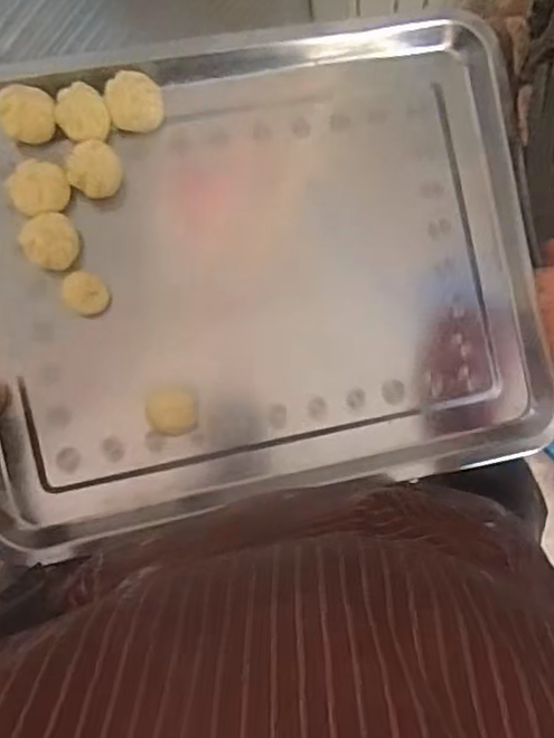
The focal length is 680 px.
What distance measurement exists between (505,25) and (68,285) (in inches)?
14.60

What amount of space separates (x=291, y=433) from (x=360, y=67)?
27.8 cm

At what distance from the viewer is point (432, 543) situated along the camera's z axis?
380 mm

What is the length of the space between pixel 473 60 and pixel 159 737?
0.502 m

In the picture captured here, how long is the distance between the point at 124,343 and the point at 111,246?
2.89 inches

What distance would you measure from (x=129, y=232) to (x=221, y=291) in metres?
0.080

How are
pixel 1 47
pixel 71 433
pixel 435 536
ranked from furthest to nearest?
pixel 1 47, pixel 71 433, pixel 435 536

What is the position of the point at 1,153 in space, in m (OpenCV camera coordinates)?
(-0.195, -0.153, 0.505)

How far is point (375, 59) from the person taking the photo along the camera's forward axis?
0.520 metres

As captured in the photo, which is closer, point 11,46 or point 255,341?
point 255,341

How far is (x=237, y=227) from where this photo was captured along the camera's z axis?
50.9 centimetres

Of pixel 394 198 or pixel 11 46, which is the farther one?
pixel 11 46

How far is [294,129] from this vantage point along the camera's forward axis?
20.16 inches

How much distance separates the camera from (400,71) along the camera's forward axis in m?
0.524

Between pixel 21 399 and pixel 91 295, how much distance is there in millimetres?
89

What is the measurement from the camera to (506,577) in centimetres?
38.7

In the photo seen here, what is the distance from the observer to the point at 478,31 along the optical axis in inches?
20.59

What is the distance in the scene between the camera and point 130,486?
49.4cm

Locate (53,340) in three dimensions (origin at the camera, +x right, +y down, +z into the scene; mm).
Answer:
(-157, -19, 489)

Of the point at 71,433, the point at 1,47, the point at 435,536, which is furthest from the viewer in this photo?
the point at 1,47

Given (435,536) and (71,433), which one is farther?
(71,433)

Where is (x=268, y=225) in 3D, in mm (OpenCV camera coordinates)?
(-6, -105, 509)

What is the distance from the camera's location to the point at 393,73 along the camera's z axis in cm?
52.4
